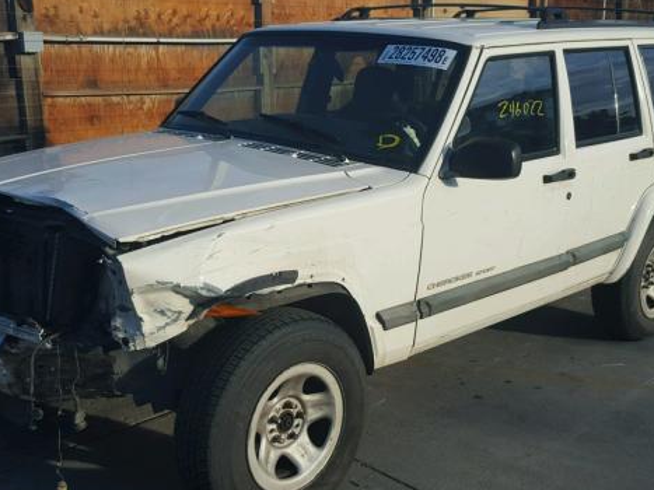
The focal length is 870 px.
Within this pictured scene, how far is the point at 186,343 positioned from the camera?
307 centimetres

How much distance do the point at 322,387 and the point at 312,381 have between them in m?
0.05

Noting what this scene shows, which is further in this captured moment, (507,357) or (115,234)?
(507,357)

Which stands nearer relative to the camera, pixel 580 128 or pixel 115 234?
pixel 115 234

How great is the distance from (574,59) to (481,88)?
890 mm

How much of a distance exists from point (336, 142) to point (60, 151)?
1370mm

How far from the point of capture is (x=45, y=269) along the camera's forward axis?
308 centimetres

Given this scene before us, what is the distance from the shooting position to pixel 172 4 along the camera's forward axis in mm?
9626

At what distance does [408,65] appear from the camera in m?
4.15

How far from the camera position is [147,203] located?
3.19 m

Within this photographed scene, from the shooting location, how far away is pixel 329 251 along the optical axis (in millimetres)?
3385

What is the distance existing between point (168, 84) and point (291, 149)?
602 cm

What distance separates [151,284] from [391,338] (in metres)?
1.26

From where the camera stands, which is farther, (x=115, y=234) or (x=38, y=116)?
(x=38, y=116)

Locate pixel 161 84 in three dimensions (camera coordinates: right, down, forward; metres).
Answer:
(-1.86, -1.81, 9.68)

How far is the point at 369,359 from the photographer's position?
3742 mm

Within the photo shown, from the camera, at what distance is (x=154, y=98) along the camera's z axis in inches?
377

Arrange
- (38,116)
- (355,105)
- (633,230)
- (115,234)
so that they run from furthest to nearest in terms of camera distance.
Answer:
(38,116) > (633,230) > (355,105) > (115,234)

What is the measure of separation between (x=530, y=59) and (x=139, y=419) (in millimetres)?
2674

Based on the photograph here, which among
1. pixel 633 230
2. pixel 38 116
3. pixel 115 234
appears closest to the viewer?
pixel 115 234

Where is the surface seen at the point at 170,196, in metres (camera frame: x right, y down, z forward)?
(-0.60, -0.18, 3.29)

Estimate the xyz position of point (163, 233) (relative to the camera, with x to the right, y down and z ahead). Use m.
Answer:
(-0.57, -0.04, 3.00)

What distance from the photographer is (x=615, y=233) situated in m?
4.99
